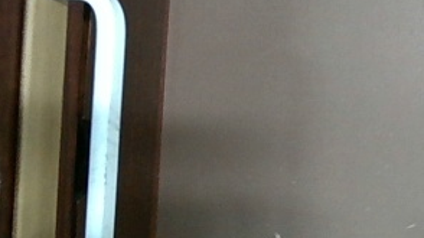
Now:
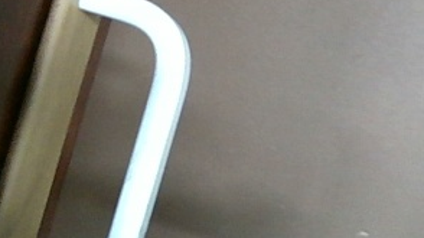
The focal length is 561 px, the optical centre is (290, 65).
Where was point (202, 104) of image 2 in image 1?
[312, 68]
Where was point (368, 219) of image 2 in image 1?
out of view
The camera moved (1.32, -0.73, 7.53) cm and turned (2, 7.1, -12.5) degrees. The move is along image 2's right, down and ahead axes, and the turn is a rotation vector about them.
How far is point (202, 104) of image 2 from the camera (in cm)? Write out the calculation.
Match in image 1: (312, 68)
Lens distortion: small
With the camera's turn undone = (312, 68) rotated by (-2, -7.1, 12.5) degrees = (240, 85)
Parallax in x = 240 - 202 = 38 px
Pixels from centre = 240 - 290 = -50 px
Depth = (focal length * move right - pixels from centre * move ahead) / parallax = (561 * 1.32 - (-50) * 7.53) / 38 = (740.52 - (-376.5)) / 38 = 1117.02 / 38 = 29.4 cm
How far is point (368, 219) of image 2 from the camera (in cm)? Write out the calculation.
Match in image 1: out of view, so can't triangulate
Depth ≈ 28.7 cm
